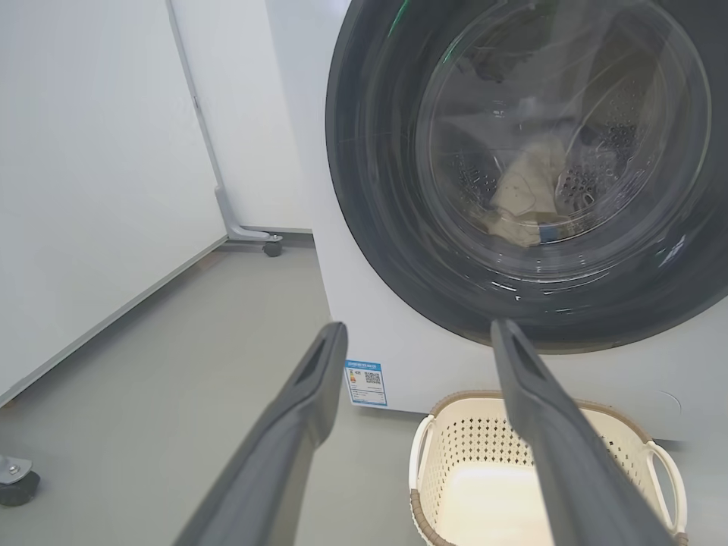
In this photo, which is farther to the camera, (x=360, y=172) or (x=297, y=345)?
(x=297, y=345)

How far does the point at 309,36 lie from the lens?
1.263 ft

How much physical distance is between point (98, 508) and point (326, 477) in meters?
0.272

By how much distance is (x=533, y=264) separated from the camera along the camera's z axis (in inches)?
16.93

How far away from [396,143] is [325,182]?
99 mm

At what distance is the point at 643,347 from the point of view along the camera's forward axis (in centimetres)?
41.2

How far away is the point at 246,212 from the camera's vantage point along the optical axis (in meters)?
1.168

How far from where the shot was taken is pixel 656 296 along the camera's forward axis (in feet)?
1.177

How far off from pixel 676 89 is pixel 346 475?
0.596 metres

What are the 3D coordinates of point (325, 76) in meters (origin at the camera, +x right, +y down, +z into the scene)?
(-0.038, -0.203, 0.395)

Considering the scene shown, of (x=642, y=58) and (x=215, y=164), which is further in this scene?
(x=215, y=164)

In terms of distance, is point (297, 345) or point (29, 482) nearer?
point (29, 482)

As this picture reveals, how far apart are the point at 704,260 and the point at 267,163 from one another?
0.991 metres

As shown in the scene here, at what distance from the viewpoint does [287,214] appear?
112.2cm

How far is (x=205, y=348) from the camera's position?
0.694 metres

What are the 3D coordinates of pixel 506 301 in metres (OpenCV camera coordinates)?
(0.172, 0.034, 0.427)

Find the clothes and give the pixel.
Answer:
(525, 189)

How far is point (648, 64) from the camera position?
325mm

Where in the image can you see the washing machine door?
(381,166)
